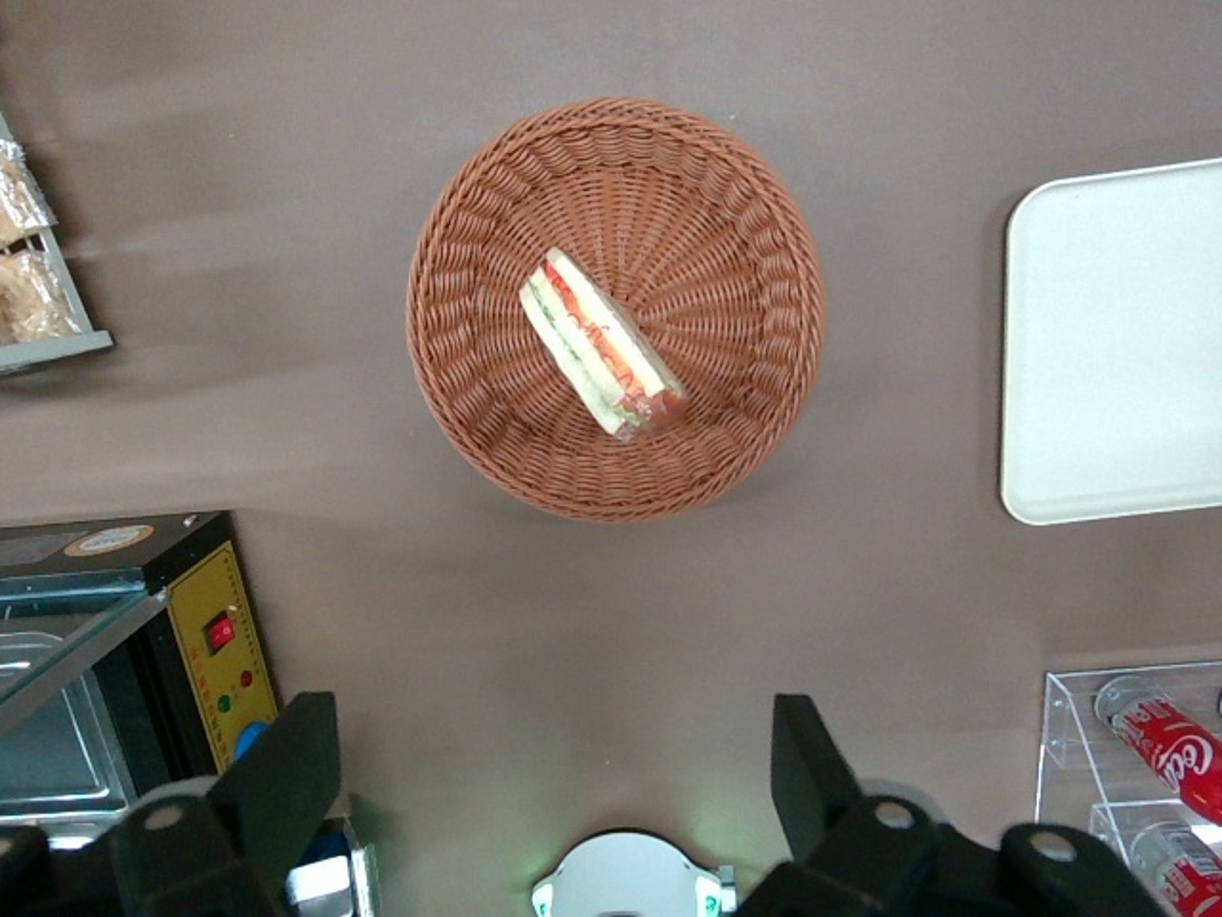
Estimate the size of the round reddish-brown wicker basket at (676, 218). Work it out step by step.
True size ≈ 28.9 cm
Edge pixels: (615, 100), (615, 520)
Size in pixels = 520 - 100 = 420 px
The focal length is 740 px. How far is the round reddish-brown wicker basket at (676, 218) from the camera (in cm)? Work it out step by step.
Depth = focal length * true size / size in pixels = 740 * 28.9 / 420 = 50.9 cm
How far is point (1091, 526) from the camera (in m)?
0.608
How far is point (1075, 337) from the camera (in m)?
0.561
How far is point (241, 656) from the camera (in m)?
0.625
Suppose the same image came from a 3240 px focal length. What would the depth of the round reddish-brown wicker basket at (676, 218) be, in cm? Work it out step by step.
Depth = focal length * true size / size in pixels = 3240 * 28.9 / 420 = 222.9 cm
